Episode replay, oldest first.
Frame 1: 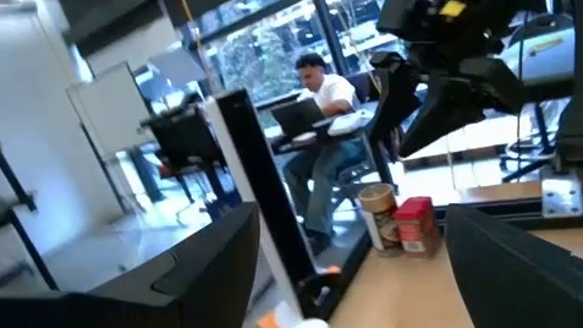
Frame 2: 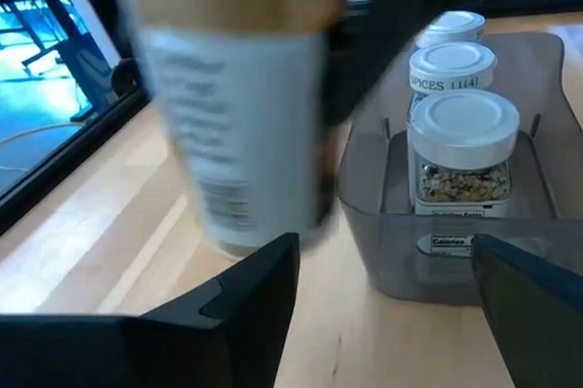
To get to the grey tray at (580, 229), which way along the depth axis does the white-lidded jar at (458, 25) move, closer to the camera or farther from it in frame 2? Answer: closer
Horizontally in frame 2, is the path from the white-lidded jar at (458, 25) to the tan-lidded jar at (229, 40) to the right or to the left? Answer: left
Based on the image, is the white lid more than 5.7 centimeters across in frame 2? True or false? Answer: False
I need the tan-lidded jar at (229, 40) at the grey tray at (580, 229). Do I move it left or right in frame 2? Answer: right
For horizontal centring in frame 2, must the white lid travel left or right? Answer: left
